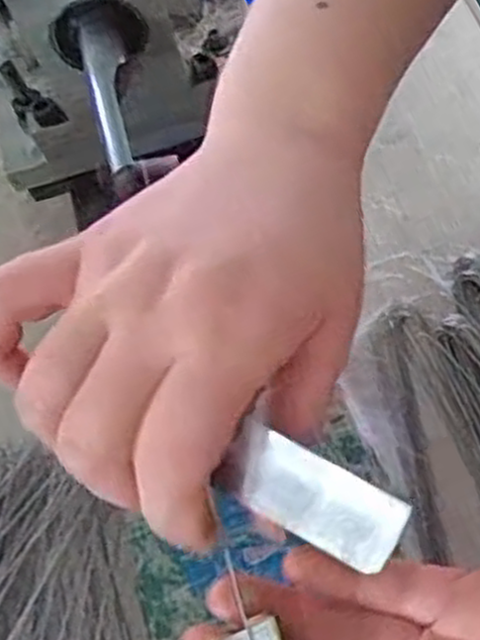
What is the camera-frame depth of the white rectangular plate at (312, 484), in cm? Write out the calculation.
Edge pixels: (235, 448), (398, 546)
Actual span across the line of sight ≈ 5.3 cm
Apparent span = √((398 − 235)² + (546 − 448)²) = 190 px
Focal length ≈ 790 px
Depth = focal length × actual span ÷ apparent span = 790 × 5.3 ÷ 190 = 22.0 cm
